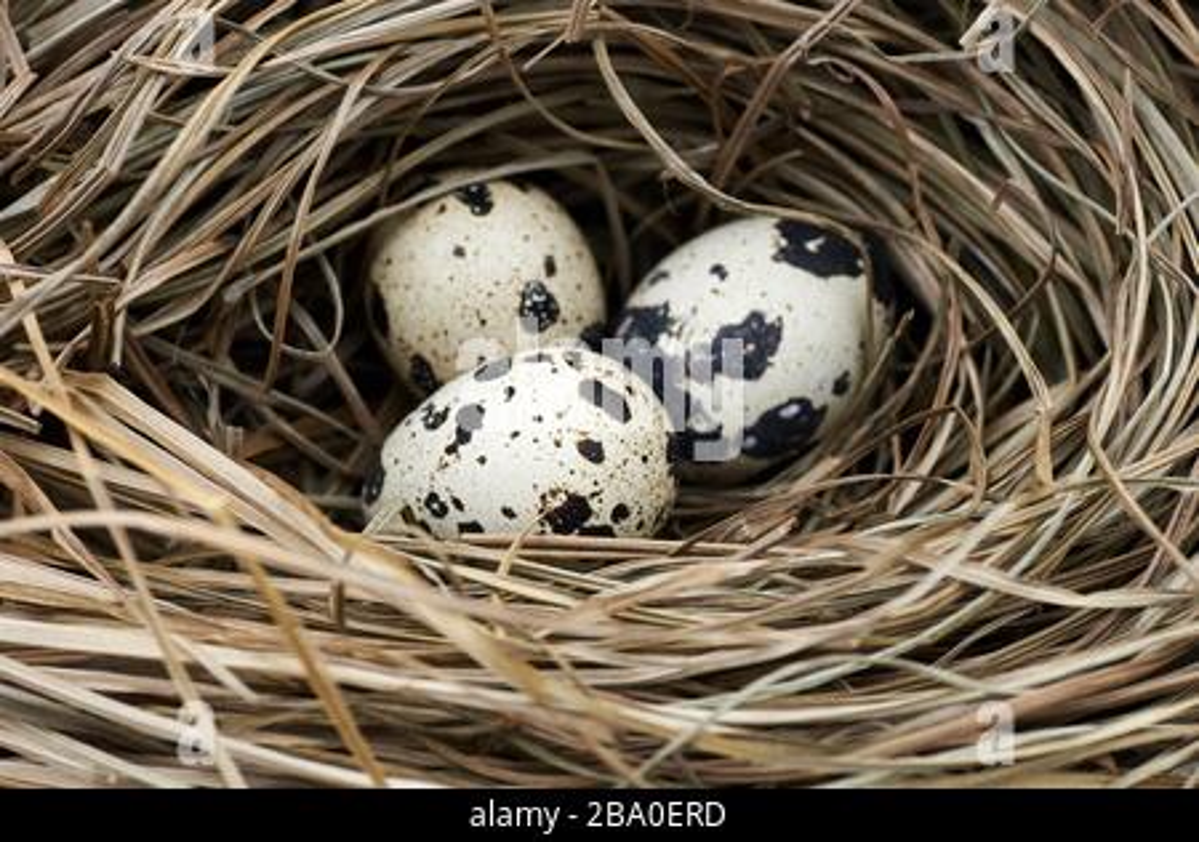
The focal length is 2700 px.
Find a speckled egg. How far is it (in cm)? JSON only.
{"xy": [531, 451], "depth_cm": 28.7}
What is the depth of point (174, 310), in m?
0.301
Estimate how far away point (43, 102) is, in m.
0.298
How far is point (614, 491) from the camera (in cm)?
29.0
